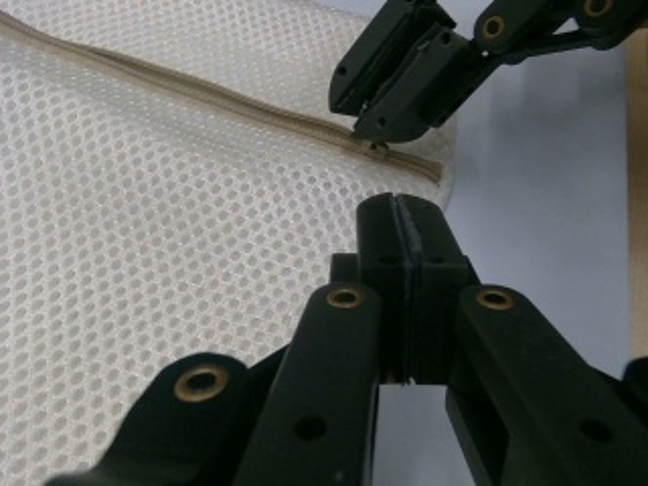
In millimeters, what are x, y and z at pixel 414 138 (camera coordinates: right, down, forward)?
(28, -32, 132)

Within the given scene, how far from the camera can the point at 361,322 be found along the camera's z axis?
0.06 m

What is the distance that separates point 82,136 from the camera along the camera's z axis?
0.14m

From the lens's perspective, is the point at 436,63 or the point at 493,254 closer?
the point at 436,63

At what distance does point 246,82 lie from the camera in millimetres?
164

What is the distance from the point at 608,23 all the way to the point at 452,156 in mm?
69

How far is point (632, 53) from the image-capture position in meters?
0.21

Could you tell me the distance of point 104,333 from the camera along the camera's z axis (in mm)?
116

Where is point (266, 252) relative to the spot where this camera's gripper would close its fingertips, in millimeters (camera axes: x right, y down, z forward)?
(-37, 1, 19)

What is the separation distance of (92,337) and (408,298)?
8.6cm

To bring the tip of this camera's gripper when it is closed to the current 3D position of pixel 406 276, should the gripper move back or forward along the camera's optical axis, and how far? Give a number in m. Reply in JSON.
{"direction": "back", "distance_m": 0.041}

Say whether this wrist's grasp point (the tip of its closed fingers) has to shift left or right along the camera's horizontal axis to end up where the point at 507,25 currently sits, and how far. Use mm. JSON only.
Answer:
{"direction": "right", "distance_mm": 23}

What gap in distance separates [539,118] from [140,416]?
0.579 ft

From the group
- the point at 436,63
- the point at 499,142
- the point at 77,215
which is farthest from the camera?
the point at 499,142

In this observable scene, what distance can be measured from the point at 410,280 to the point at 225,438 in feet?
0.12

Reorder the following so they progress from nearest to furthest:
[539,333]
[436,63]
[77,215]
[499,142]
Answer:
[539,333] → [436,63] → [77,215] → [499,142]

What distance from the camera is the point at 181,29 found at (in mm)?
178

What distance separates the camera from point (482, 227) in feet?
0.47

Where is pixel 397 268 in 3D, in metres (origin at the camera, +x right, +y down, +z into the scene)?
(0.012, 0.004, 0.069)

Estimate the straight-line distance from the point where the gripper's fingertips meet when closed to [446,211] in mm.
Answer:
43

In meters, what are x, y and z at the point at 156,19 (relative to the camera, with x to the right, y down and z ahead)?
(-0.066, -0.089, 0.180)

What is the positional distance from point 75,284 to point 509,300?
4.37 inches

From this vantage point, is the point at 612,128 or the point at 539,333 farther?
the point at 612,128

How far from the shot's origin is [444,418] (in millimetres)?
114

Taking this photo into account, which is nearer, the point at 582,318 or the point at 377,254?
the point at 377,254

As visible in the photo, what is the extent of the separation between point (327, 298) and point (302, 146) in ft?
0.30

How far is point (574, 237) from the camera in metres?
0.14
